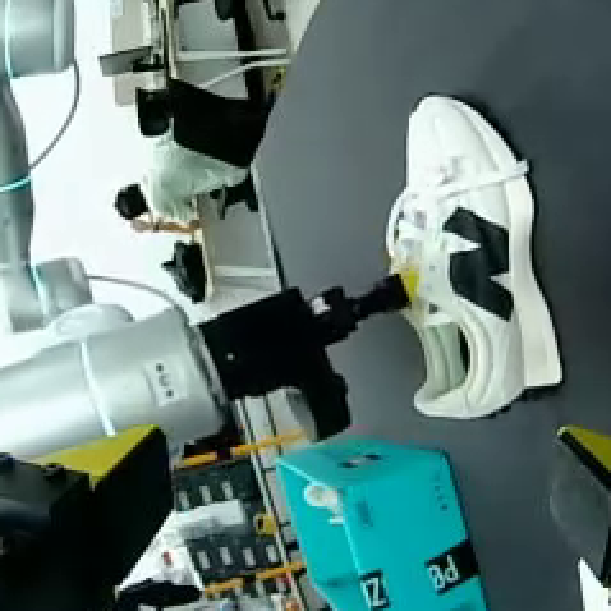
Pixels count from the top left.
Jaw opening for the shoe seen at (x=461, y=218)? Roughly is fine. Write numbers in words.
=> one hundred sixteen millimetres
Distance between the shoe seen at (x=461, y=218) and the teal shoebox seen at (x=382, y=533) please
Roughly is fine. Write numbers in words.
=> four hundred fourteen millimetres
